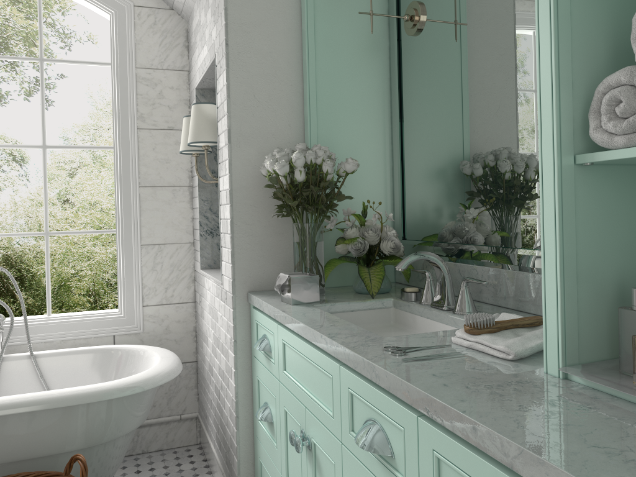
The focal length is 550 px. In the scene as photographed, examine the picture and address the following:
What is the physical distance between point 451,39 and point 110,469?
248 cm

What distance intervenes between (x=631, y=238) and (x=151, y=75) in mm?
3029

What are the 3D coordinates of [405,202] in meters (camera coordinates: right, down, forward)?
(0.41, -0.06, 2.57)

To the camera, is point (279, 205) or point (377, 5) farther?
point (377, 5)

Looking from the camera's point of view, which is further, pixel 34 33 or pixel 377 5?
pixel 34 33

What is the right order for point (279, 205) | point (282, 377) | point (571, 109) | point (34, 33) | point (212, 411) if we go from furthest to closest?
point (34, 33), point (212, 411), point (279, 205), point (282, 377), point (571, 109)

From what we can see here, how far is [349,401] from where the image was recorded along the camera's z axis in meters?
1.42

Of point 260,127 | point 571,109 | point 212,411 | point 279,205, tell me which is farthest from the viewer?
point 212,411

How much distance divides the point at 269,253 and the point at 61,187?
255 inches

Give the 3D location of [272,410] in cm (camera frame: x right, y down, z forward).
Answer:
(-18, 76, 216)

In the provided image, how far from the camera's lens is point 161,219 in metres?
3.50

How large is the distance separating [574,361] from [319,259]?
1277 mm

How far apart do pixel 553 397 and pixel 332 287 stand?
5.13 ft

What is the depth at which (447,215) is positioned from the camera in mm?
2248

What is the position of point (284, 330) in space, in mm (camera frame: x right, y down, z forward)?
(-118, 410, 1953)

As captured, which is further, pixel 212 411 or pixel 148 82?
pixel 148 82

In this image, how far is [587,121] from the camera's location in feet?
3.73

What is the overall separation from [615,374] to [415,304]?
1.00 meters

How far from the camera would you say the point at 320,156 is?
2.21 meters

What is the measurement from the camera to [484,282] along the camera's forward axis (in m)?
1.73

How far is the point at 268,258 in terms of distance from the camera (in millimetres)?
2498

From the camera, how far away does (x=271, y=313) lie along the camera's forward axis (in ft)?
6.88

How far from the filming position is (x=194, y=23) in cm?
330
